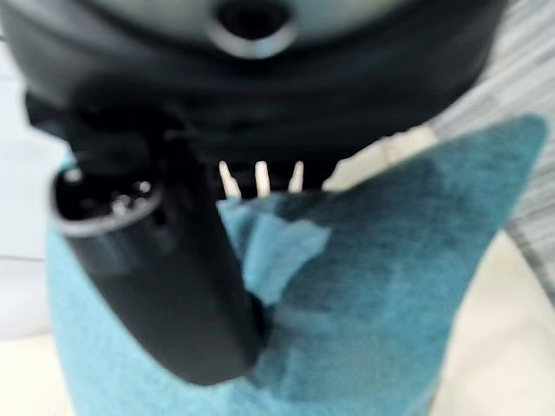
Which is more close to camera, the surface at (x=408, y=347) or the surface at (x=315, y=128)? The surface at (x=315, y=128).
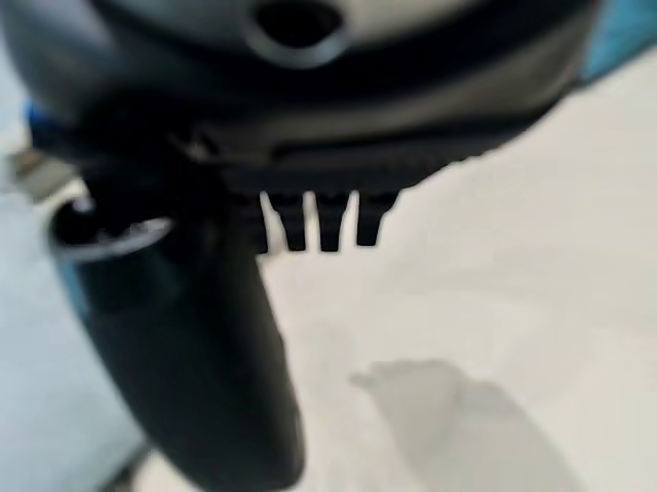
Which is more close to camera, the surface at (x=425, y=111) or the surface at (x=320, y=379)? The surface at (x=425, y=111).
